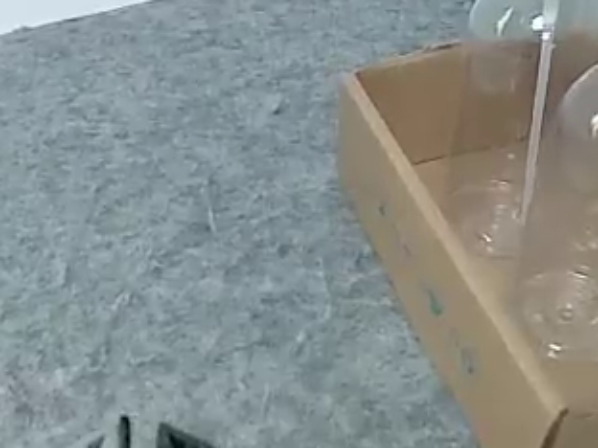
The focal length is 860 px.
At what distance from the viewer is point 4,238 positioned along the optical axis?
1.192 ft

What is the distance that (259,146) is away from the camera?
1.322ft

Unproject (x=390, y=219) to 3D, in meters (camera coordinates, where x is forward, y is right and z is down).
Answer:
(0.323, 0.033, -0.002)

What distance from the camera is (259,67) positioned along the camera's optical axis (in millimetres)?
450

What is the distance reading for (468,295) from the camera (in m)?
0.265

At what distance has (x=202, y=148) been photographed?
40.3cm

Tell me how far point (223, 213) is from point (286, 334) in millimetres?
73

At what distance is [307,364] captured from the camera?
309mm

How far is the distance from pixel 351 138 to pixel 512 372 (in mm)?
133

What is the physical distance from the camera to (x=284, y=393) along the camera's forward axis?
0.300m

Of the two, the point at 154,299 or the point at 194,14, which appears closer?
the point at 154,299

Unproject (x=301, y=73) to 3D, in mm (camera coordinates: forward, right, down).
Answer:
(444, 1, -75)

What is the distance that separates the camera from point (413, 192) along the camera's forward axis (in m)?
0.297

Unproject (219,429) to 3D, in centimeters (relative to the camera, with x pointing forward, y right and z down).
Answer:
(28.8, -2.7, 7.0)

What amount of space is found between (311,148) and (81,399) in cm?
16.3

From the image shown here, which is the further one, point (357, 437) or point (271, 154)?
point (271, 154)

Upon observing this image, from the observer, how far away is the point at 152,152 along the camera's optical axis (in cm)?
40.2

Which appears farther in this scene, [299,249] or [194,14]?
[194,14]

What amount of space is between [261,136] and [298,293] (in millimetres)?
102

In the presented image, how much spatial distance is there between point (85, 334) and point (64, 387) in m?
0.026

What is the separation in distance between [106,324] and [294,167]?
0.116 m
